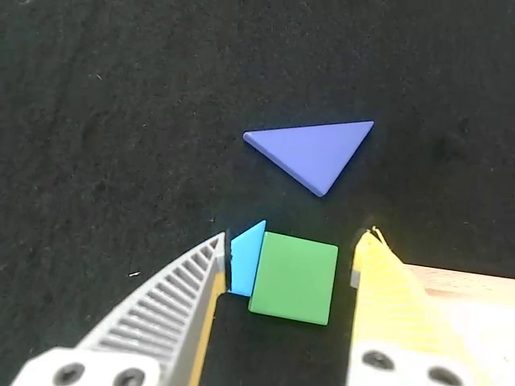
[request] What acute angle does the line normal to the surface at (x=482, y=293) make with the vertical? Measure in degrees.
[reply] ~1 deg
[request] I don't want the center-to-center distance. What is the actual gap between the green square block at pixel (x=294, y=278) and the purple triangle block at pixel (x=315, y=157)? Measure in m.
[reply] ~0.02 m
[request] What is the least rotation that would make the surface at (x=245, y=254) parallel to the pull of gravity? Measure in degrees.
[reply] ~89 deg
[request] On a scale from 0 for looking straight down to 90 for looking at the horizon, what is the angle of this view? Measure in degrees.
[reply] ~14 deg
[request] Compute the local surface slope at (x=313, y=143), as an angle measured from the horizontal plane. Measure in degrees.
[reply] ~1 deg
